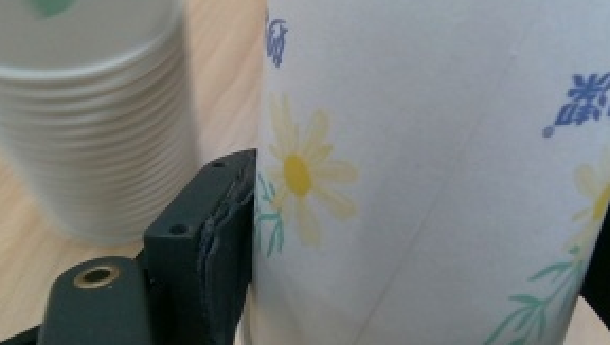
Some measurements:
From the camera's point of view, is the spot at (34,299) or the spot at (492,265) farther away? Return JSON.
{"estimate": "spot at (34,299)"}
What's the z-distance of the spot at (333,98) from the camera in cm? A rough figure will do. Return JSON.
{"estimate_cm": 6}
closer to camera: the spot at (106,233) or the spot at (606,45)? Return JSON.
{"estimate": "spot at (606,45)"}
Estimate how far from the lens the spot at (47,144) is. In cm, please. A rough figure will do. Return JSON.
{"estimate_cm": 16}
